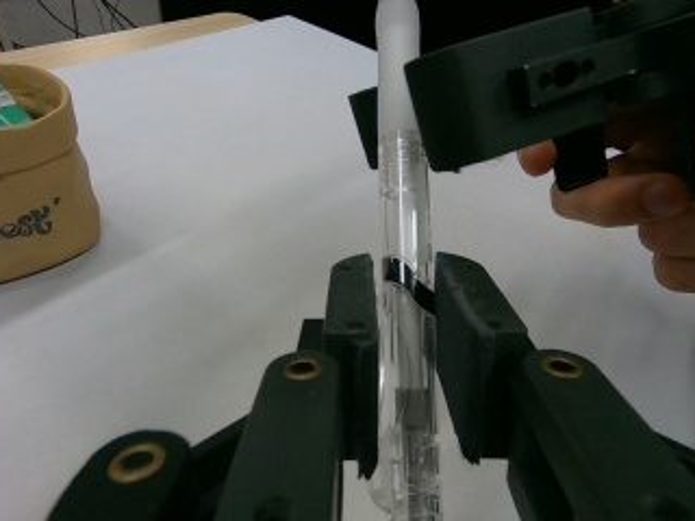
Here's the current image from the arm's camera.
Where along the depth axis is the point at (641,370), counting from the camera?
That's 23.9 centimetres.
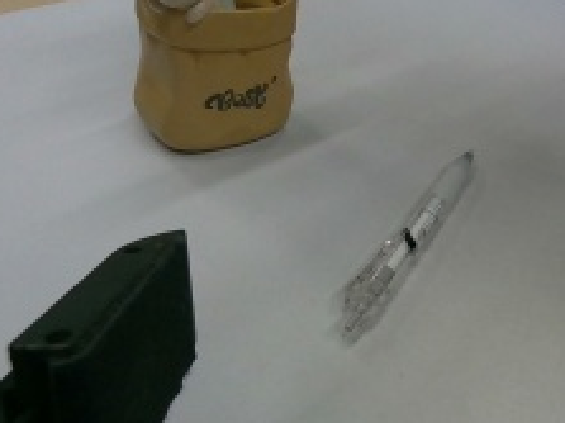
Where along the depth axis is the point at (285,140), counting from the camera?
That's 31.3 centimetres.
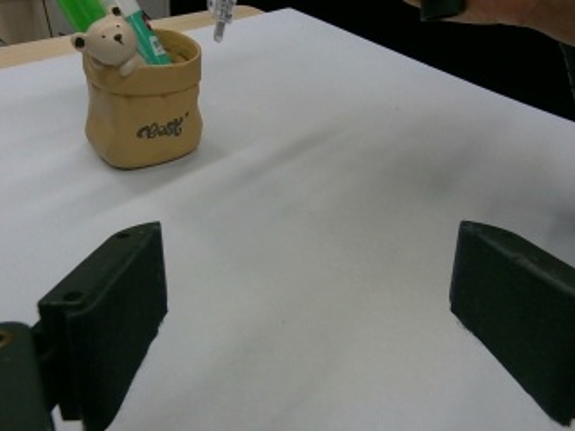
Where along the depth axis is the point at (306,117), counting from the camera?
That's 38.0 centimetres.
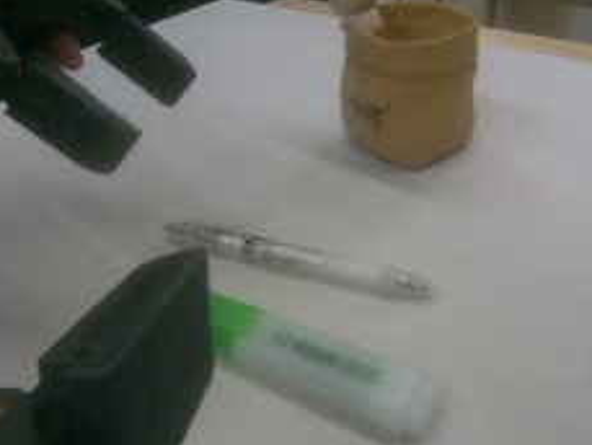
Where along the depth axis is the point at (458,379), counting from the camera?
That's 20.8 centimetres.
